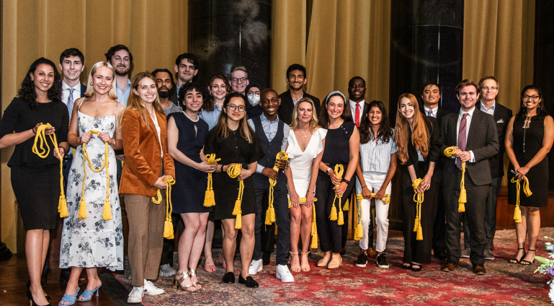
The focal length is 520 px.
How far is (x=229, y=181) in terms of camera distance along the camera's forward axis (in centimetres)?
415

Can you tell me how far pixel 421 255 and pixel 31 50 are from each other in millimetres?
4646

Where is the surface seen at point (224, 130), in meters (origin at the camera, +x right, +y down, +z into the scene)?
(-0.42, -0.17, 4.16)

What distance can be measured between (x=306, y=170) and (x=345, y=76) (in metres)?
3.74

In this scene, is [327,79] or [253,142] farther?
[327,79]

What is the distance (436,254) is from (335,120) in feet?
5.83

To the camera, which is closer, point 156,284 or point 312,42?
point 156,284

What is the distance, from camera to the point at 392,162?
489 cm

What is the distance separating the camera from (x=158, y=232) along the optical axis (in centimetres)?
386

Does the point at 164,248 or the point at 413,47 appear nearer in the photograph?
the point at 164,248

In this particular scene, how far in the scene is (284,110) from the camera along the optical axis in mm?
5297

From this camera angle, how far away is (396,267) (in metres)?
4.92

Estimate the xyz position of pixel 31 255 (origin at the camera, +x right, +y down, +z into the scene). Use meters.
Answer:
(-1.66, 0.69, 3.54)

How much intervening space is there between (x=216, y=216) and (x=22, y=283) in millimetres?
1647

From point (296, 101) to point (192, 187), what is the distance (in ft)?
5.94

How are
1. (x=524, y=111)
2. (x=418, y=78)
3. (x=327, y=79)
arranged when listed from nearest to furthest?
(x=524, y=111) → (x=418, y=78) → (x=327, y=79)

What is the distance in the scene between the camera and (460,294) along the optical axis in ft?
13.3

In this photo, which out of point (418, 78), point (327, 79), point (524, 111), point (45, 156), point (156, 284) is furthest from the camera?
point (327, 79)

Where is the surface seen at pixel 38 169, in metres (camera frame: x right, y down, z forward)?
(-1.63, 0.11, 3.57)

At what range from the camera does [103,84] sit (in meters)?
3.62

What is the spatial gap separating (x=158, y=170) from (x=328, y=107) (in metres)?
1.81

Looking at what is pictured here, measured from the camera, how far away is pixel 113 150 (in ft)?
12.2

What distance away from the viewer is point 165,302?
3726 millimetres
